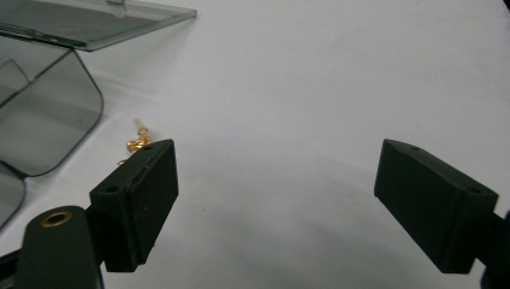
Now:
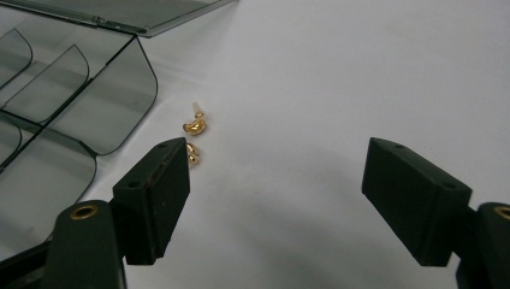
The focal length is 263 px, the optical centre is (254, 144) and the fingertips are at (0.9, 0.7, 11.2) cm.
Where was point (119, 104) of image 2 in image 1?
[56, 120]
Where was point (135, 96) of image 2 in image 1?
[78, 113]
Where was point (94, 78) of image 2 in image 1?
[20, 92]
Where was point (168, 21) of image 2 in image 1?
[113, 35]
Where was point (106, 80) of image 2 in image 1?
[38, 94]
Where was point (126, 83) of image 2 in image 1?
[64, 98]
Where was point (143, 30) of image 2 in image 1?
[82, 44]
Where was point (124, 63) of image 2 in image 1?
[59, 76]
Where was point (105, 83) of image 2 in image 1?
[37, 98]
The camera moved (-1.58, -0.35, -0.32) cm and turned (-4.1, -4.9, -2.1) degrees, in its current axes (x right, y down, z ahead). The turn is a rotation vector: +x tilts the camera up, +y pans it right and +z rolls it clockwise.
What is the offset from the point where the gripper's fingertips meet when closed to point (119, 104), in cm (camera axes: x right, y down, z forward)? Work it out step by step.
Match in image 1: (56, 120)
Lens distortion: small
With the camera's turn undone = (56, 120) rotated by (4.1, 4.9, 2.1) degrees = (89, 96)
Disparity in x = 89 - 119 = -30 px
Pixels from centre = 89 - 254 = -165 px
Depth = (focal length * move right - pixels from centre * move ahead) / disparity = (263 * (-1.58) - (-165) * (-0.32)) / (-30) = (-415.54 - 52.8) / (-30) = -468.34 / (-30) = 15.6 cm
Right of the camera = (x - centre x) * depth / focal length = (119 - 254) * 15.6 / 263 = -8.0 cm
Down from the camera = (y - centre y) * depth / focal length = (104 - 144) * 15.6 / 263 = -2.4 cm
From the fingertips = (right, down, depth) - fingertips = (-8.0, -2.4, 15.6) - (0.9, 0.7, 11.2) = (-8.9, -3.1, 4.4) cm
Between the fingers? no
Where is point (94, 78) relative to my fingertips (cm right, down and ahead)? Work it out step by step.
Match in image 1: (20, 92)
Lens distortion: small
With the camera's turn undone = (20, 92) rotated by (4.1, 4.9, 2.1) degrees = (56, 69)
Disparity in x = 56 - 94 = -38 px
Pixels from centre = 56 - 254 = -198 px
Depth = (focal length * move right - pixels from centre * move ahead) / disparity = (263 * (-1.58) - (-198) * (-0.32)) / (-38) = (-415.54 - 63.36) / (-38) = -478.9 / (-38) = 12.6 cm
Right of the camera = (x - centre x) * depth / focal length = (94 - 254) * 12.6 / 263 = -7.7 cm
Down from the camera = (y - centre y) * depth / focal length = (78 - 144) * 12.6 / 263 = -3.2 cm
From the fingertips = (right, down, depth) - fingertips = (-7.7, -3.2, 12.6) - (0.9, 0.7, 11.2) = (-8.6, -3.9, 1.4) cm
Between the fingers? no
